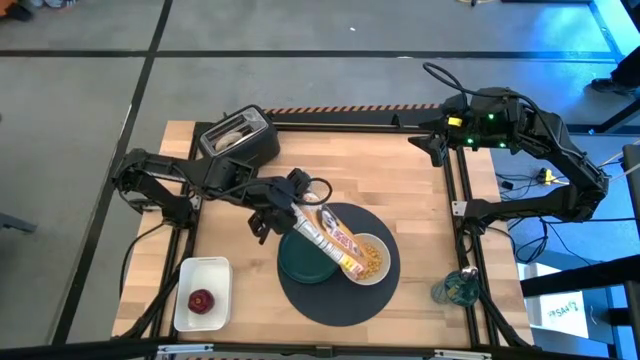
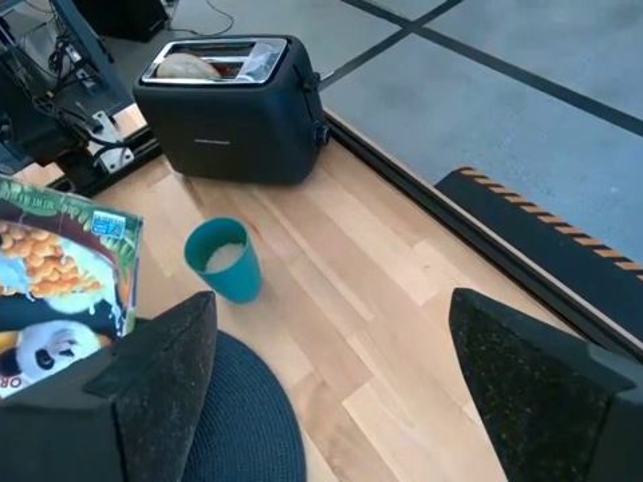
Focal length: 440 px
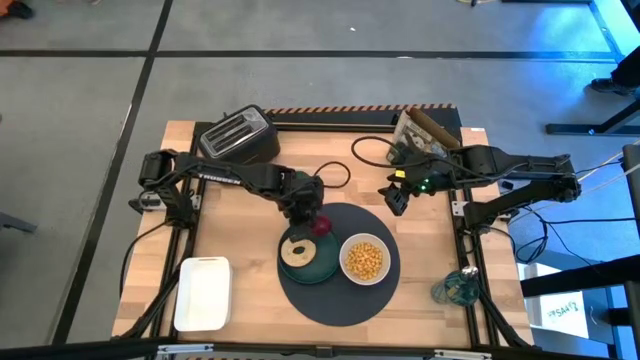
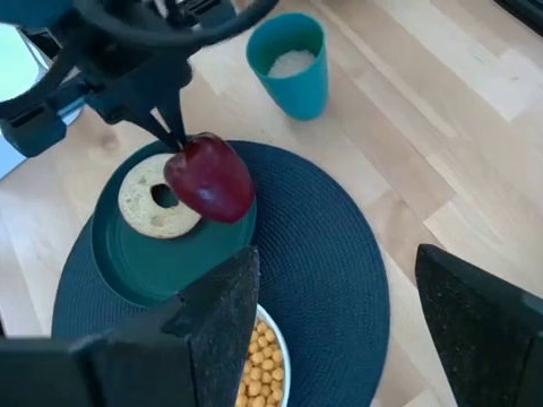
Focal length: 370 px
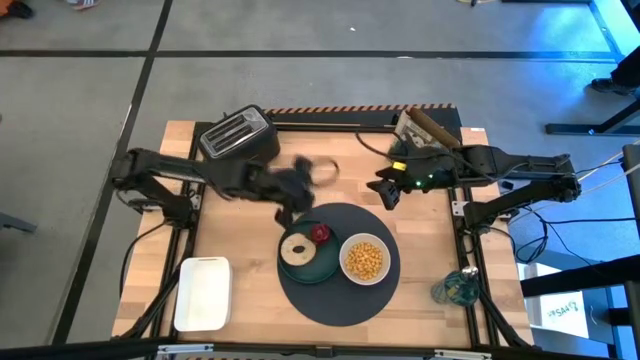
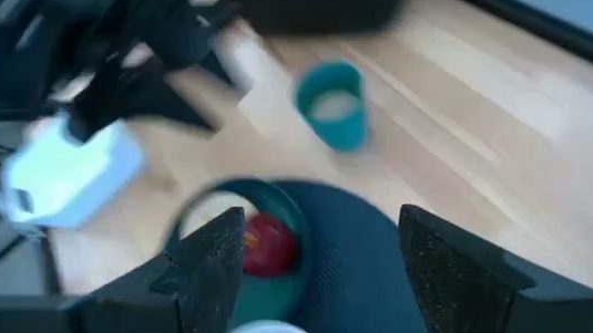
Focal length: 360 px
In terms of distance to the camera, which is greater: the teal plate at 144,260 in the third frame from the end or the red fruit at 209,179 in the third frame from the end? The teal plate.
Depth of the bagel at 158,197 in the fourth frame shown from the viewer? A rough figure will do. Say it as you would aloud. Four hundred forty-three millimetres.
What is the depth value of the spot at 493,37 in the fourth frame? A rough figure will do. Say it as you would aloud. Four hundred three millimetres.
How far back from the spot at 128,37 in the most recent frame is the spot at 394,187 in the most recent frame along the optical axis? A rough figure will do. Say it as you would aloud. Two hundred ten millimetres.
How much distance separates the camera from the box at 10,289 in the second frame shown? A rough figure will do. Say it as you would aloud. Three hundred six millimetres.
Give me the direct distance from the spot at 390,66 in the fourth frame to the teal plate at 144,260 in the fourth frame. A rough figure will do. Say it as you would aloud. Three hundred seventy millimetres.
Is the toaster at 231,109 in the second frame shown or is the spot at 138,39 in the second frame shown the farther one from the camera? The spot at 138,39 in the second frame shown.
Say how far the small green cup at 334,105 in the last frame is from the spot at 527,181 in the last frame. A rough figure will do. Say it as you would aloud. Two hundred twenty-three millimetres.
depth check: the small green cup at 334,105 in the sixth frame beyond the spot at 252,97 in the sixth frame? No.
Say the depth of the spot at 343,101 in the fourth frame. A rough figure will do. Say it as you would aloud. Four hundred thirty-five millimetres.
